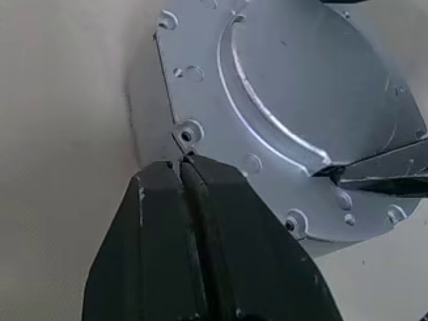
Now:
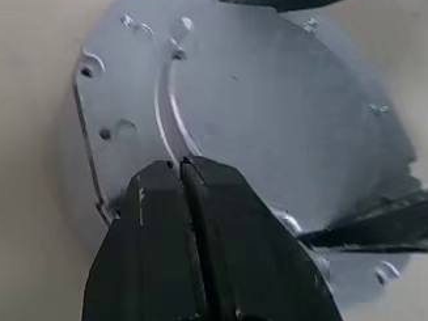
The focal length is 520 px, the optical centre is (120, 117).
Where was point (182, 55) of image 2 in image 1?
[242, 20]
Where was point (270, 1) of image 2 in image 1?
out of view
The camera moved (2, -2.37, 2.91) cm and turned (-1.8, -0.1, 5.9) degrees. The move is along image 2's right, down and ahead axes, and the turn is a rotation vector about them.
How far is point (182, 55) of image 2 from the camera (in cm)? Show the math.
Match in image 1: (242, 20)
Lens distortion: small
Without the rotation = (242, 20) rotated by (1.8, 0.1, -5.9) degrees = (232, -9)
Parallax in y = -9 - 55 = -64 px
Pixels from centre = -9 - 117 = -126 px
Depth = (focal length * move down - pixels from centre * move ahead) / parallax = (520 * (-2.37) - (-126) * 2.91) / (-64) = (-1232.4 - (-366.66)) / (-64) = -865.74 / (-64) = 13.5 cm
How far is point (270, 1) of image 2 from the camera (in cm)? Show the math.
Match in image 1: out of view, so can't triangulate
Estimated depth ~ 13.8 cm
